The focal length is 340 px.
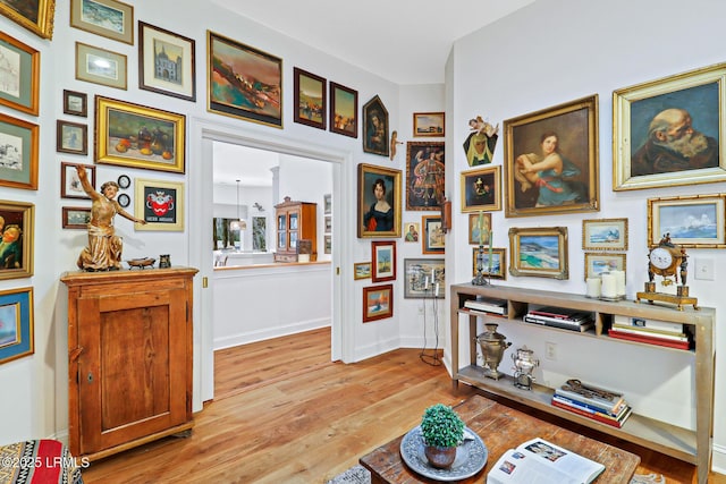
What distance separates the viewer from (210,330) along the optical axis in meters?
2.82

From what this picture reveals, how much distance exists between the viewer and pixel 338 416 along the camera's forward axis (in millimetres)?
2562

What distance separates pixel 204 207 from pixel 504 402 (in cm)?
295

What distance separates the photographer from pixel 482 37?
3.05 meters

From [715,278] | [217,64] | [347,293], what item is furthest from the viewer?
[347,293]

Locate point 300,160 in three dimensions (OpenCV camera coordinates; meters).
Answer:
(-1.25, -1.62, 6.70)

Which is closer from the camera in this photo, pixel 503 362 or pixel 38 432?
pixel 38 432

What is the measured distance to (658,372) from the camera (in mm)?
2166

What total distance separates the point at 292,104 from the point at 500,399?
322 centimetres

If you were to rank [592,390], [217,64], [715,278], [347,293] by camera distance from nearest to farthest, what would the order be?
[715,278]
[592,390]
[217,64]
[347,293]

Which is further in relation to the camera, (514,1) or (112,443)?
(514,1)

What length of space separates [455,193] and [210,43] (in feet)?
8.07

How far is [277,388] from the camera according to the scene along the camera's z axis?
305cm

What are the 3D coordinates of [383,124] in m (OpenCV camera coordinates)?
(0.24, -1.37, 3.94)

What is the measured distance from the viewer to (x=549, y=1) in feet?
8.55

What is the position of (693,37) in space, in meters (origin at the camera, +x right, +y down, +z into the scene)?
(1.96, -1.21, 2.01)

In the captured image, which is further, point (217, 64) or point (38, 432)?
point (217, 64)

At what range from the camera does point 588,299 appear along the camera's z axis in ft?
7.24

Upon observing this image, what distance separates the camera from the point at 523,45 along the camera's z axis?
9.09ft

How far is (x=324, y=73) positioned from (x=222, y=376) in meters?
3.18

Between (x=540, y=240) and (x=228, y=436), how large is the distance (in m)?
2.70

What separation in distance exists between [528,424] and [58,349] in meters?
2.72

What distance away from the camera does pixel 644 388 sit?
221 centimetres
